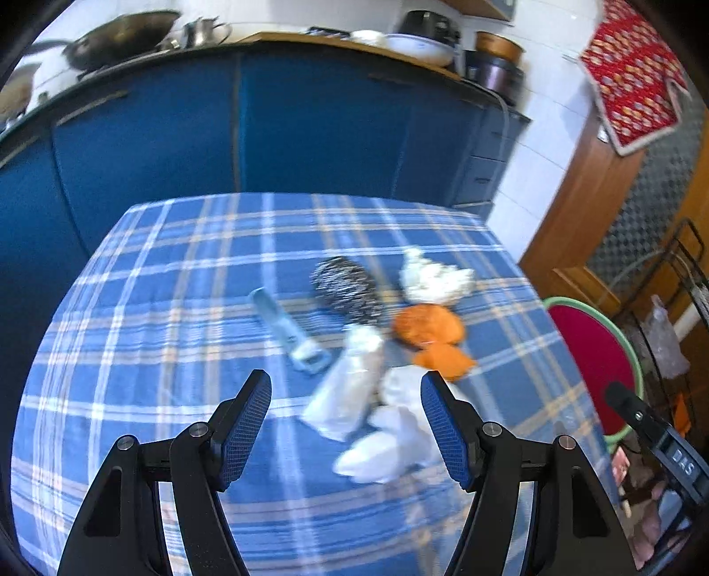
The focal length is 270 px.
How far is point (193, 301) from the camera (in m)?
0.213
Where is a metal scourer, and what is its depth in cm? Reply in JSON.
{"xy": [348, 288], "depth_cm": 20.0}
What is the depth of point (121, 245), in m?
0.251
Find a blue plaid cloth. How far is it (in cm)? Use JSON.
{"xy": [186, 284], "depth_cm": 22.5}
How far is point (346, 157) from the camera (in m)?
0.624
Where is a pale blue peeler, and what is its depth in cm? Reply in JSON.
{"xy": [288, 330], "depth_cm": 20.3}
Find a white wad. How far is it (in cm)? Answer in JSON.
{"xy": [432, 277], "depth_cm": 21.1}
